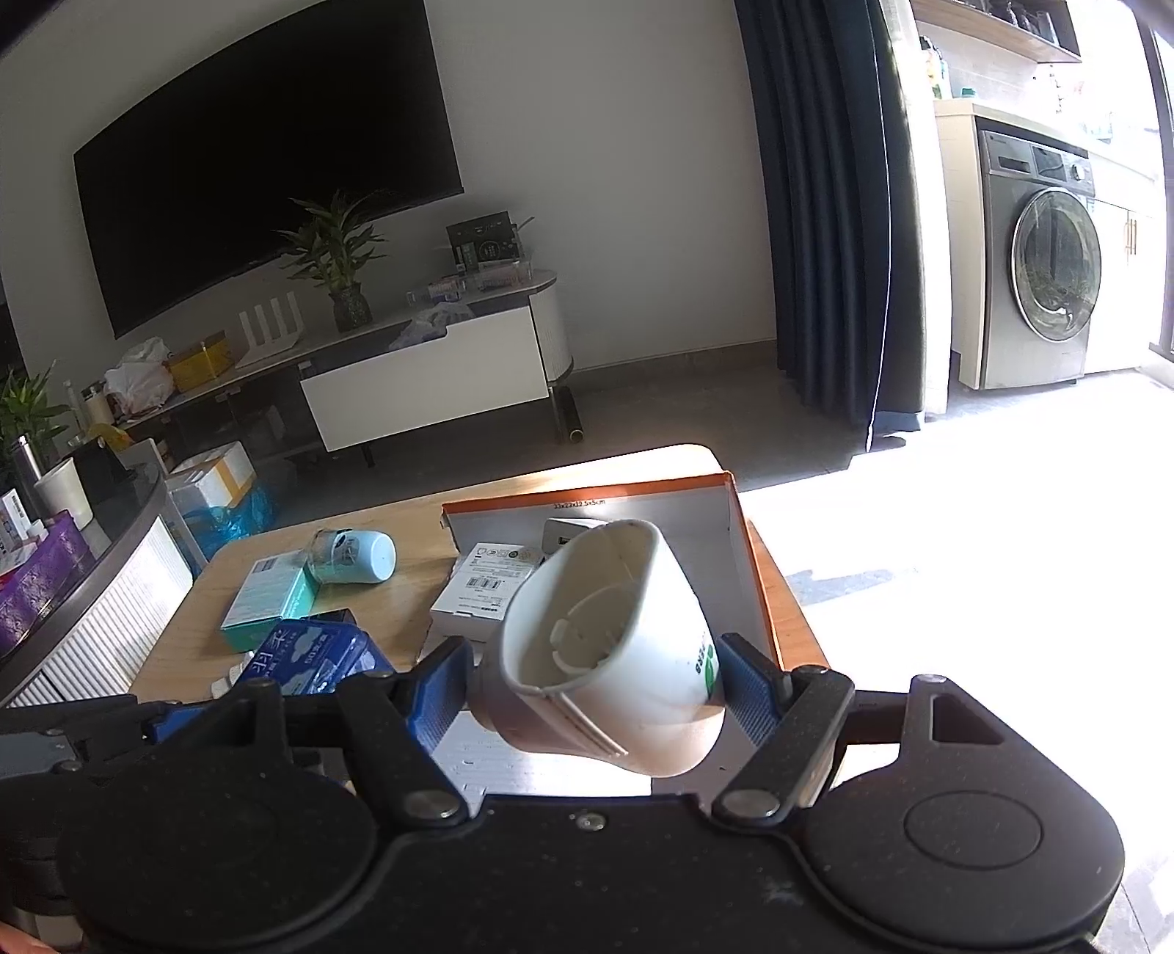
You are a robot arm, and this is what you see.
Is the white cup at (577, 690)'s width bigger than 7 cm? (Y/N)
N.

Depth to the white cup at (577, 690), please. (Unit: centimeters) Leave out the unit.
9

